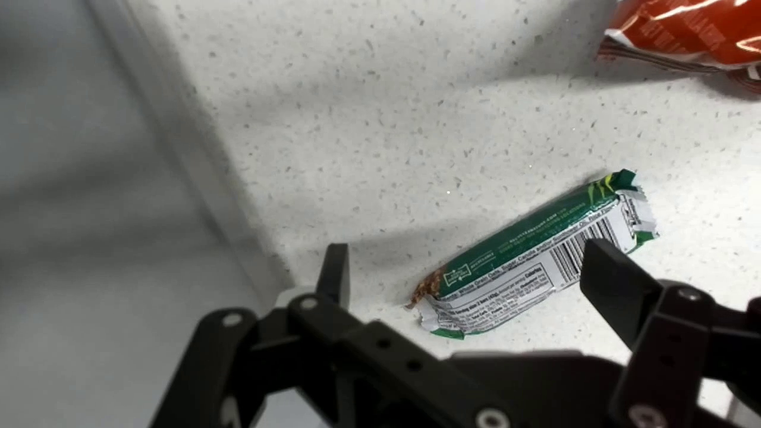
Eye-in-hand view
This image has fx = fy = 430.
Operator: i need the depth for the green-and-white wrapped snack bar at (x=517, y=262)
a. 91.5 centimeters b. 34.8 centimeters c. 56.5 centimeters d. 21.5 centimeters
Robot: d
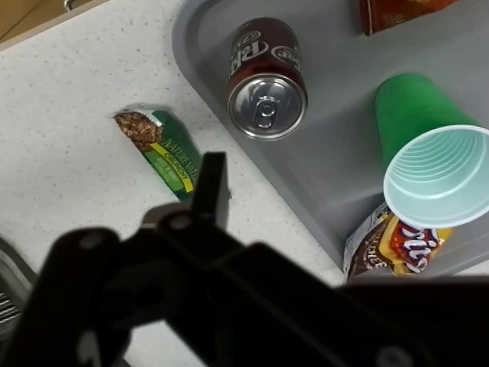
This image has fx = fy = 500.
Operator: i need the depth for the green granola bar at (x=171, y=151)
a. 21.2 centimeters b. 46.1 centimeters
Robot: b
